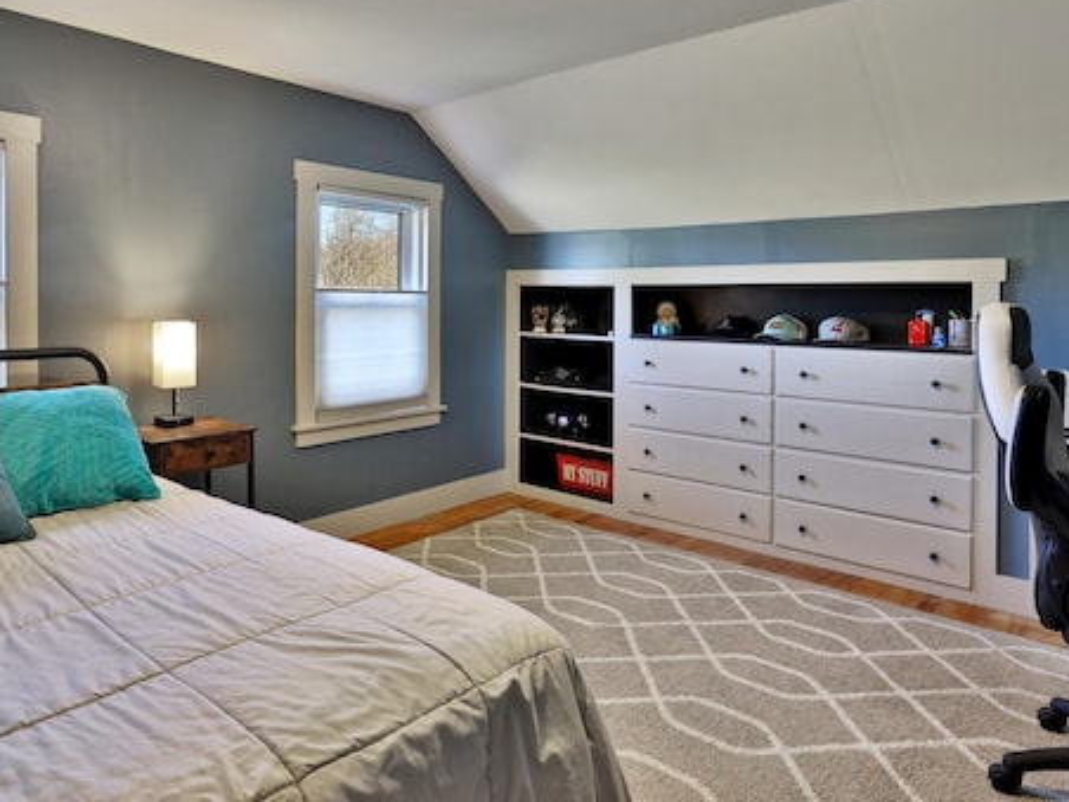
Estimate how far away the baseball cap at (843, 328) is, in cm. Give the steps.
Edges: (817, 329), (869, 331)
Physical span ≈ 26.8 cm
Span in the image = √((869 - 817)² + (331 - 329)²) = 52 px
Focal length ≈ 730 px
Depth = focal length × physical span / span in the image = 730 × 26.8 / 52 = 376.2 cm
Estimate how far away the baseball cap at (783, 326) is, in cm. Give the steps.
Edges: (761, 325), (811, 333)
Physical span ≈ 26.4 cm
Span in the image = √((811 - 761)² + (333 - 325)²) = 51 px
Depth = focal length × physical span / span in the image = 730 × 26.4 / 51 = 377.9 cm
